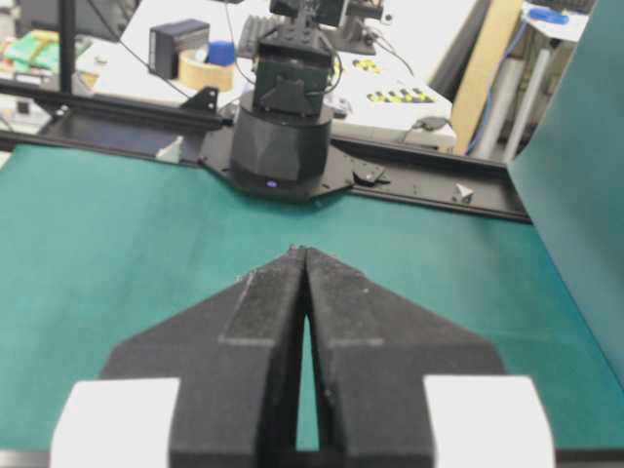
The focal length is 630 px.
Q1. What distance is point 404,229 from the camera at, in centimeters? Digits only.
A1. 74.8

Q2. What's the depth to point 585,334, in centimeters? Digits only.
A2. 62.8

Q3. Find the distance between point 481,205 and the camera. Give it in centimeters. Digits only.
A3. 83.4

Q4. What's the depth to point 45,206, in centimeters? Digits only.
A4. 66.8

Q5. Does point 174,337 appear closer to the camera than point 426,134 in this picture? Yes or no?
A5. yes

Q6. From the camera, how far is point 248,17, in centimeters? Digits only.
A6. 144.6

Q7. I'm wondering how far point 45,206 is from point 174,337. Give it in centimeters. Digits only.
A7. 63.4

